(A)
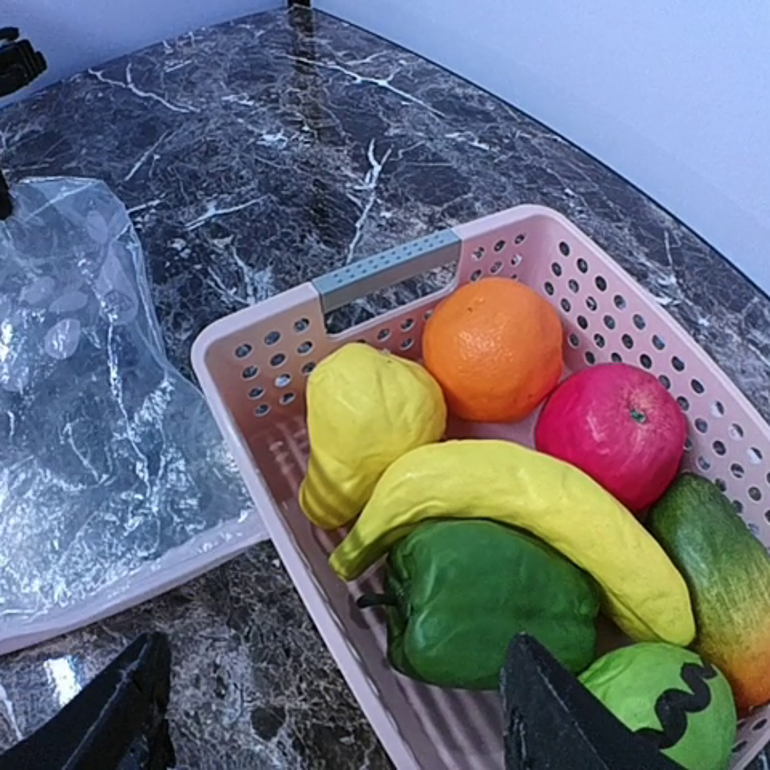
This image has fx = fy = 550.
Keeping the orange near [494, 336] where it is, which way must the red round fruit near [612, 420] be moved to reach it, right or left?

Left.

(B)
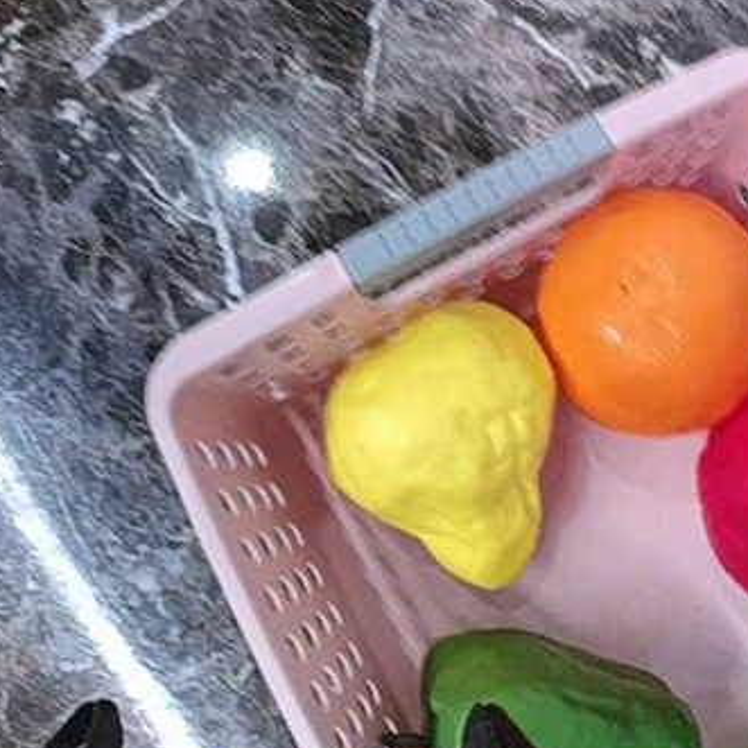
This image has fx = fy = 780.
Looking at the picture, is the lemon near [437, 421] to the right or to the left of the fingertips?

Right.

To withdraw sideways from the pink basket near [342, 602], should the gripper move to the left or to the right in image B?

Left.

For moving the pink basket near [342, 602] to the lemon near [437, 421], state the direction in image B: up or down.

Up.

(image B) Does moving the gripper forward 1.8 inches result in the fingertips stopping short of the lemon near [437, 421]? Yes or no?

Yes.

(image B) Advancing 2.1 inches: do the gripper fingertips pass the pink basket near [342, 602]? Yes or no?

No.

